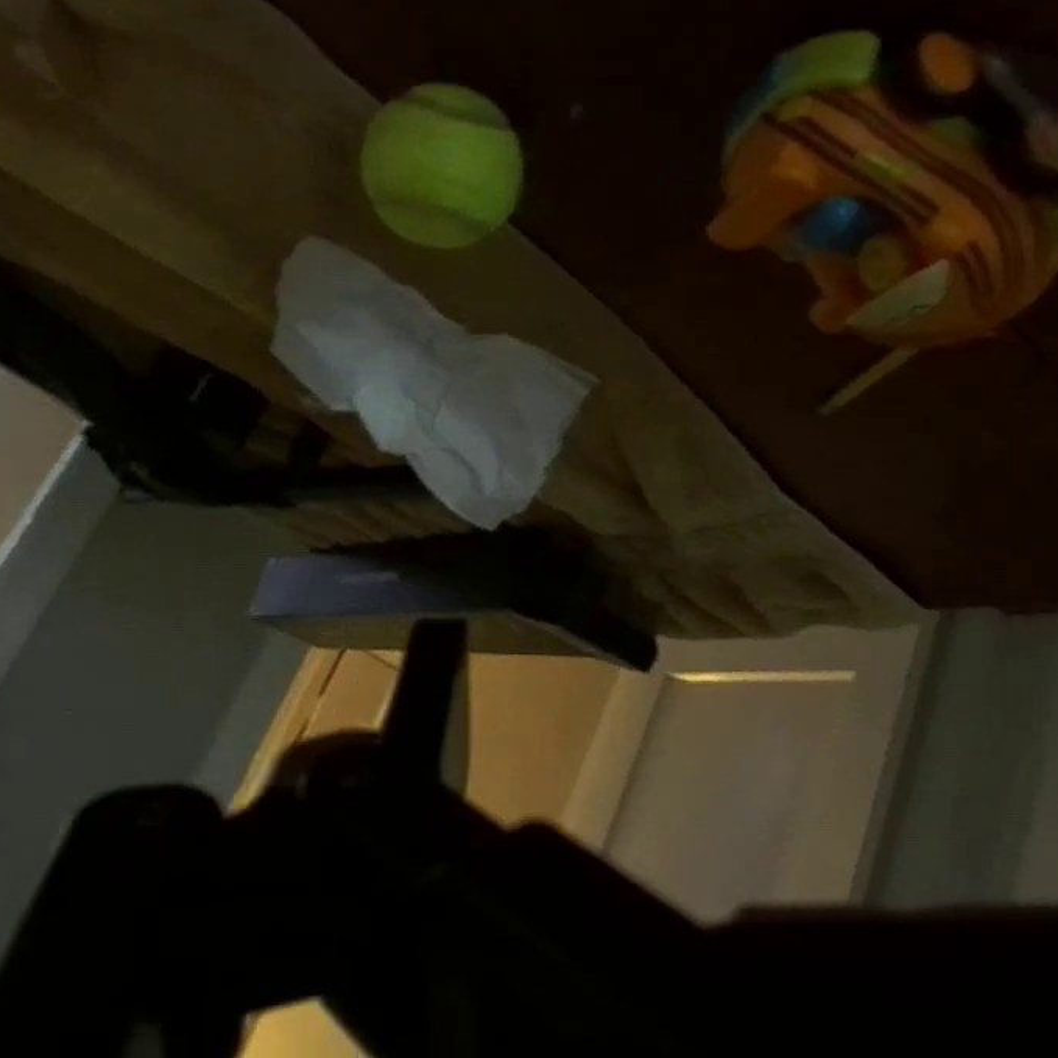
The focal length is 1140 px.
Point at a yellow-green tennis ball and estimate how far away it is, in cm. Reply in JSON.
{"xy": [444, 164], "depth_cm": 42.6}
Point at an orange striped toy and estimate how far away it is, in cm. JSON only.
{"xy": [901, 193], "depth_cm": 35.4}
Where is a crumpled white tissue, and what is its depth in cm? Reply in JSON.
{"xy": [433, 380], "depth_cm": 59.4}
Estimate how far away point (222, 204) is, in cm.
58.2
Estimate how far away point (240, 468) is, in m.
0.866
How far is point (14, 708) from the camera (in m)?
1.804
